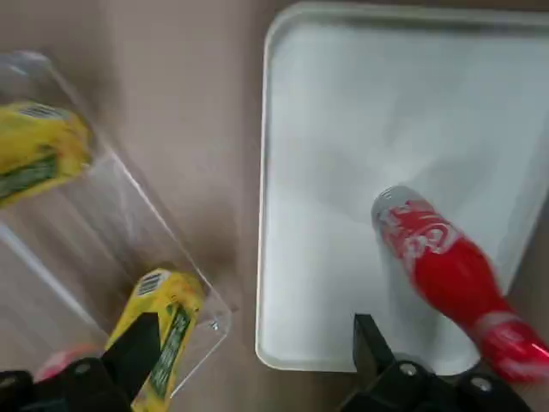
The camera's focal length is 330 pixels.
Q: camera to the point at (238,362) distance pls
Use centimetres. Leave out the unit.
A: 41.6
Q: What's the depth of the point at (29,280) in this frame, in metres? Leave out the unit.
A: 0.370
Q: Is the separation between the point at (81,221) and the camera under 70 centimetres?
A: Yes.
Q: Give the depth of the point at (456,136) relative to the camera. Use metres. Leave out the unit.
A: 0.302
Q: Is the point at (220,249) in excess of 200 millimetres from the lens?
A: Yes.
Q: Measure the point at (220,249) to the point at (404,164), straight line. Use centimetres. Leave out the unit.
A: 20.3
